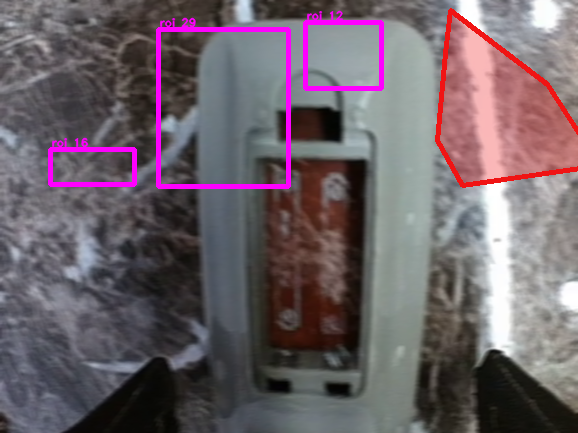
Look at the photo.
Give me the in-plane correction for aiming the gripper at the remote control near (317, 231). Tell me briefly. Move 3 millimetres left and 36 millimetres up to align with the remote control near (317, 231).
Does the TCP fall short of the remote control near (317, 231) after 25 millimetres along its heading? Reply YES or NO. NO
